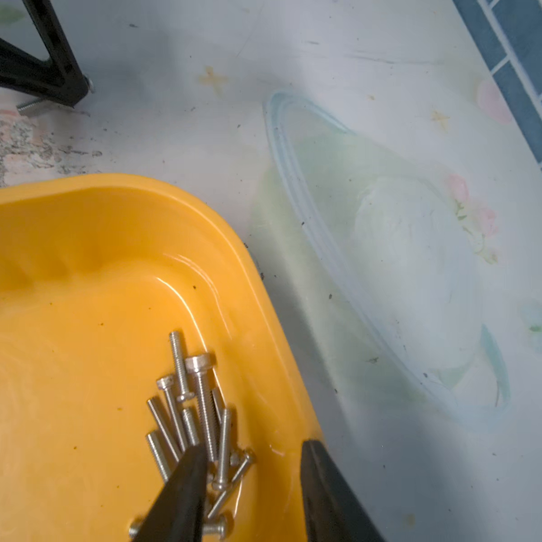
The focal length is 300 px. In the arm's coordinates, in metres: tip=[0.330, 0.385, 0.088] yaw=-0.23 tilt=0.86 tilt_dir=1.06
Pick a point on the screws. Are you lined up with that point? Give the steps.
Screws: at (203, 407)
Spot straight below the gripper: (207, 432)
Gap right in the image ≈ -0.003 m
Gap up in the image ≈ 0.011 m
Image right, in the arm's axes = (cos(yaw), sin(yaw)) = (cos(-0.23), sin(-0.23)) = (0.974, -0.228)
Image up, in the arm's axes = (-sin(yaw), cos(yaw)) = (0.228, 0.974)
Move = gap right · image right + gap up · image up = -0.003 · (0.974, -0.228) + 0.011 · (0.228, 0.974) = (0.000, 0.011) m
Target = tip + move = (0.330, 0.385) + (0.000, 0.011) = (0.330, 0.396) m
Distance to move = √(0.000² + 0.011²) = 0.011 m
Lined up (within 0.02 m)? 0.011 < 0.02, so yes
